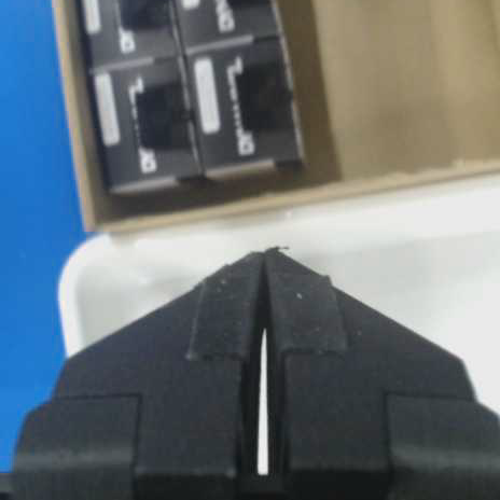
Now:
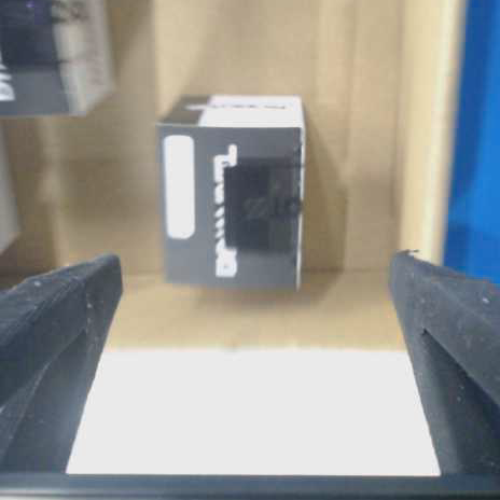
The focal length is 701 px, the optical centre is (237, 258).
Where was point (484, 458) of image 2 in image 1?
on the gripper
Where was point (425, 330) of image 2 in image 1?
on the gripper
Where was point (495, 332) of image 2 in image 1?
on the gripper
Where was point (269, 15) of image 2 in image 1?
out of view
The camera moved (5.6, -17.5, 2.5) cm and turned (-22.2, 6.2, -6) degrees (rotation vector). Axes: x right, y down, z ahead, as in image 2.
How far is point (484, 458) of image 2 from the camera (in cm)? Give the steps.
Same point in image 1: it moves with the camera, so can't triangulate
Estimated depth ≈ 11.8 cm
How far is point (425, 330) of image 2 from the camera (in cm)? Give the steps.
Same point in image 1: it moves with the camera, so can't triangulate
Estimated depth ≈ 14.3 cm
